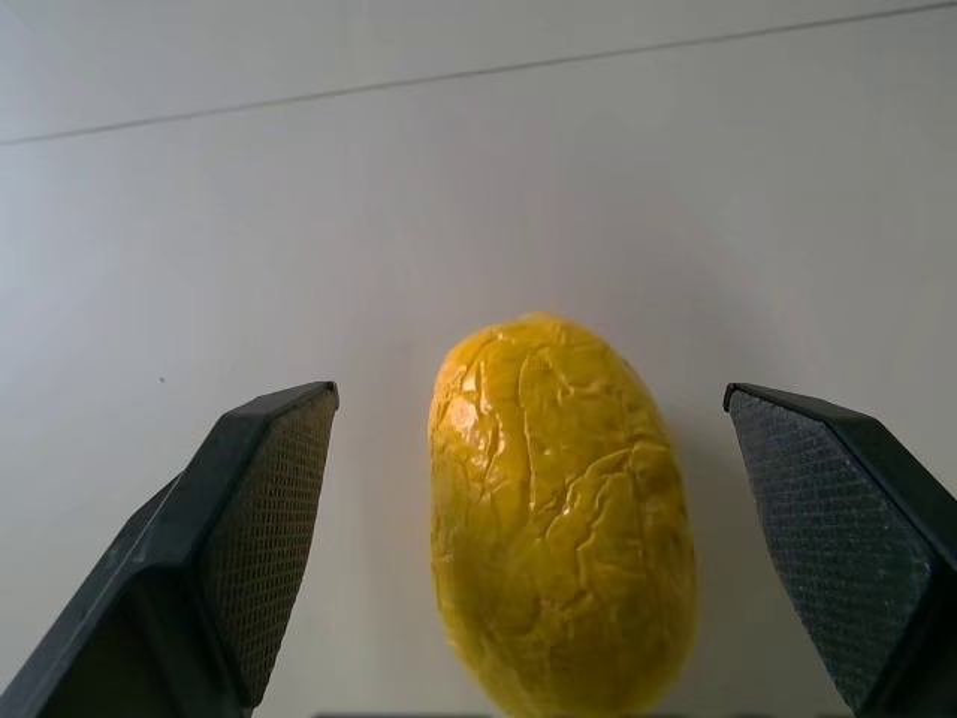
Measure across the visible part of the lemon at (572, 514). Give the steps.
True span ≈ 4.1 cm
Edges: (433, 518), (685, 512)
Span in the image = √((685 - 433)² + (518 - 512)²) = 252 px
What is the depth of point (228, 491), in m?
0.06
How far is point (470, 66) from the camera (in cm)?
21.1
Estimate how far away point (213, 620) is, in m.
0.06
